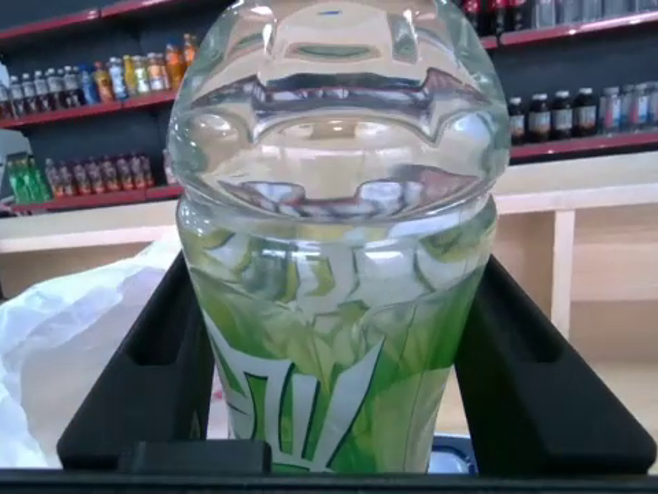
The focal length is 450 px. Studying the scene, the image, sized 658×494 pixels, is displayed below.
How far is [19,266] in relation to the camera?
0.710 metres

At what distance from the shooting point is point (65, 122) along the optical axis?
209.5 centimetres

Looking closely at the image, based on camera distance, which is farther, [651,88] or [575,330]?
[651,88]

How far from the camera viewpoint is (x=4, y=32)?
182.4 cm

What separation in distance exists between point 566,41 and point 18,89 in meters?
2.390

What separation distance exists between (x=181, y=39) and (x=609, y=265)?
191.8 centimetres

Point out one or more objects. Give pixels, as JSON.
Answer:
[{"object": "bottle", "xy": [332, 261]}]

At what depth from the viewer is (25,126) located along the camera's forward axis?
2.075 meters

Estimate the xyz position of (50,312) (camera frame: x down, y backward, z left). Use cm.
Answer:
(7.4, -48.1, 31.6)

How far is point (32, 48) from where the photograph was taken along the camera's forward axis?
6.459ft

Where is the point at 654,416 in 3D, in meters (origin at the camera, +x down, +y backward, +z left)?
(0.154, -0.425, -0.294)

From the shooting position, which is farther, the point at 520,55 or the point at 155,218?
the point at 520,55

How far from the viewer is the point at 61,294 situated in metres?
0.481

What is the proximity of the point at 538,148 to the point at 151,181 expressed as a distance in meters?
1.674

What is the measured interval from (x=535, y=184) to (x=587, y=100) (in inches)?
62.46

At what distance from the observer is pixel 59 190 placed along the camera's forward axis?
6.825 ft

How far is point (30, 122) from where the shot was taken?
6.454ft
